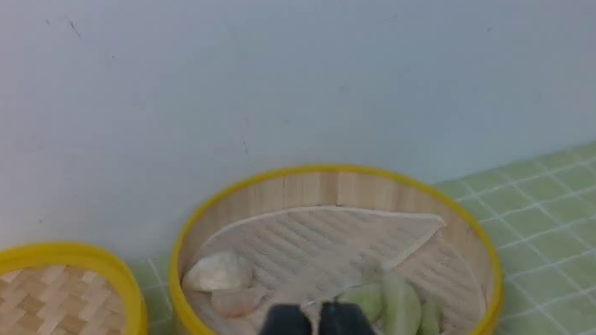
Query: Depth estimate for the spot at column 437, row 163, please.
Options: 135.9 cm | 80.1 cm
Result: 80.1 cm
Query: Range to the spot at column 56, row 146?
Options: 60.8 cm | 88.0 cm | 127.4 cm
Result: 60.8 cm
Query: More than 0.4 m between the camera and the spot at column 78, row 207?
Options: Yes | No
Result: Yes
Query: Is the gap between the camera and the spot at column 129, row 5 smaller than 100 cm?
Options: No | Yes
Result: Yes
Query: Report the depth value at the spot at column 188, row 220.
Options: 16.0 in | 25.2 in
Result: 25.2 in
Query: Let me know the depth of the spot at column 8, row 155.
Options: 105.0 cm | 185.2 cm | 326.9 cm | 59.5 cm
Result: 59.5 cm
